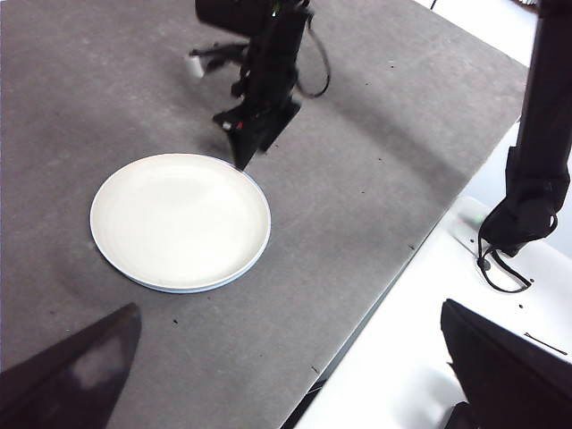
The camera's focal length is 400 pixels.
The white plate located at (179, 219) from the black arm column located at (536, 135), distance? Measure in centimeters. Number only.
43.8
How wide must the gripper open to fit around the white plate? Measure in centimeters. Number only.
21.0
